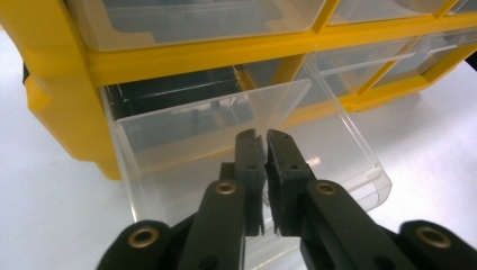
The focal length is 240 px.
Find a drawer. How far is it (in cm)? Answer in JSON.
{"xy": [126, 25], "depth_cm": 9.3}
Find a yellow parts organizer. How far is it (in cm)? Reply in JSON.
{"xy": [72, 69], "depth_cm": 8.6}
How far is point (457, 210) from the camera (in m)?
0.249
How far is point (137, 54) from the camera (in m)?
0.103
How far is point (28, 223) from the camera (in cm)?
16.4
